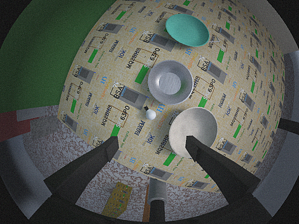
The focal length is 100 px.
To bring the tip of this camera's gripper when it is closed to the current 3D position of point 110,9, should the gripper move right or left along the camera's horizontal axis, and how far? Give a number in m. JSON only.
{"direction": "left", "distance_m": 0.167}

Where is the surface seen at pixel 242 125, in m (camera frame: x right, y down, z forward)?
(0.353, 0.052, 0.264)

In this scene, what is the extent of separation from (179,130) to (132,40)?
310 millimetres

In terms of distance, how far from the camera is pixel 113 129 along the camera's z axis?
11.69 inches

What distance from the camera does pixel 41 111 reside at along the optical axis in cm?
118.1

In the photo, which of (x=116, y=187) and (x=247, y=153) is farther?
(x=116, y=187)

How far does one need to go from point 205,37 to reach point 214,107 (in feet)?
0.75

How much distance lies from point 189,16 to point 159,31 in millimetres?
128

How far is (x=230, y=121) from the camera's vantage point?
0.27 metres

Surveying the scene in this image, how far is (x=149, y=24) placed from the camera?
0.24 m

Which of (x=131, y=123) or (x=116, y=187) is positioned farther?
(x=116, y=187)

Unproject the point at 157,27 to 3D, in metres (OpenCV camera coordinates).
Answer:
(0.027, -0.275, 0.246)

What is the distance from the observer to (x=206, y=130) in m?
0.27

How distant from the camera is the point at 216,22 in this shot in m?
0.22

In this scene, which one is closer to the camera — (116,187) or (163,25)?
(163,25)

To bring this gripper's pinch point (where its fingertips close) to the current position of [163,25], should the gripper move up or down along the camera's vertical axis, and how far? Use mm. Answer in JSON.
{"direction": "up", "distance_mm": 327}

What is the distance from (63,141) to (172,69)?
2073 mm

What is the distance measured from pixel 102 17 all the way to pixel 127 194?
187.6 cm

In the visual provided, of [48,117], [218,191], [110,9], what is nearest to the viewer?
[110,9]

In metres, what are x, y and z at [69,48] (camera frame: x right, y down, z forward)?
(-0.395, -0.315, 0.314)

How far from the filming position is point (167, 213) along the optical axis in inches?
55.23

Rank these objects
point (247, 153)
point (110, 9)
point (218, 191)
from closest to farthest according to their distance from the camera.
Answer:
point (110, 9) → point (247, 153) → point (218, 191)

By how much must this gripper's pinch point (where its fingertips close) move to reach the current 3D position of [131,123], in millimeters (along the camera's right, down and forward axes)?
(-56, -10, 151)

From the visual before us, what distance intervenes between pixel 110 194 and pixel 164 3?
97.56 inches

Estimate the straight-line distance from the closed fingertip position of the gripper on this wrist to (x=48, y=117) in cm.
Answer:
186.5

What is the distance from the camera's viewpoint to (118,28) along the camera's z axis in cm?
25.3

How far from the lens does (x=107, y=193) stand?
1403mm
